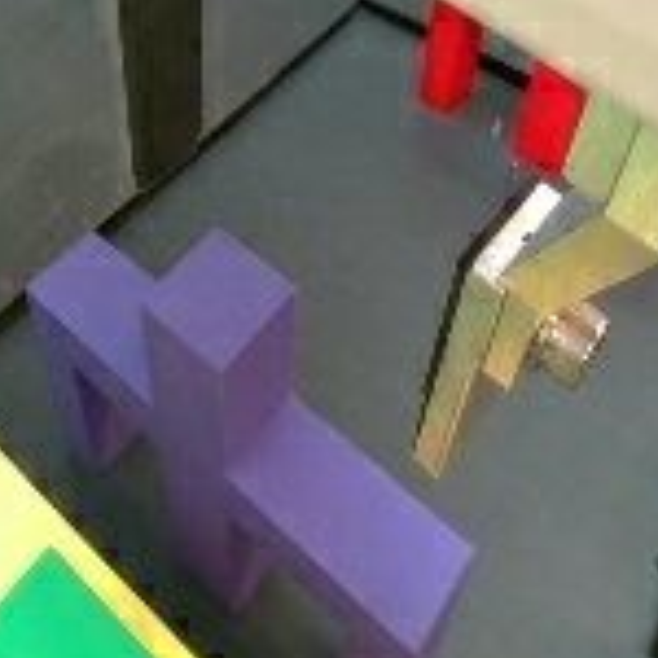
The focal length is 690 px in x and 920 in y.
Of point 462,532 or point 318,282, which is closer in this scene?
point 462,532

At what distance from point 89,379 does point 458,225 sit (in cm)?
21.5

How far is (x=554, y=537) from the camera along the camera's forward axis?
271mm

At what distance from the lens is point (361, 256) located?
1.155 feet

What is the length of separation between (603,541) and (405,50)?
0.924 feet

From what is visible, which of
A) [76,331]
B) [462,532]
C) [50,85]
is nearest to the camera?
[76,331]

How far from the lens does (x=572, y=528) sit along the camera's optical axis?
0.27m

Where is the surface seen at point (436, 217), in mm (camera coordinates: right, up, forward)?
(55, 43, 375)

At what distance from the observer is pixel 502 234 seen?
117 mm

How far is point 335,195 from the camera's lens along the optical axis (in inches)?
14.90

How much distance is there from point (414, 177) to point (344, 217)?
0.05m

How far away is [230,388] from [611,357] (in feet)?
0.71

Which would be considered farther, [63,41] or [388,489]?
[63,41]

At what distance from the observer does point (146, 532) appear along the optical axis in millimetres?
255

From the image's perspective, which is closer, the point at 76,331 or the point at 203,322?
the point at 203,322

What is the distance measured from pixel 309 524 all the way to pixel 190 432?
0.130 feet

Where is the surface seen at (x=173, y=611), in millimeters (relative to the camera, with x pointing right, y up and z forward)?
(-56, -76, 238)

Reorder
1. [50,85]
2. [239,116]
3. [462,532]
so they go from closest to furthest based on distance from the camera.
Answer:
1. [462,532]
2. [50,85]
3. [239,116]

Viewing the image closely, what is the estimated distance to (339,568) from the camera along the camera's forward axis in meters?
0.18

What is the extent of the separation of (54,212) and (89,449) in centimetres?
10.5

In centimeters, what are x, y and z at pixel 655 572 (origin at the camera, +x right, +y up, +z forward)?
(12.2, -6.9, 26.7)

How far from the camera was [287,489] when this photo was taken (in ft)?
0.63

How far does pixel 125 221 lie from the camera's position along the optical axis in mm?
353
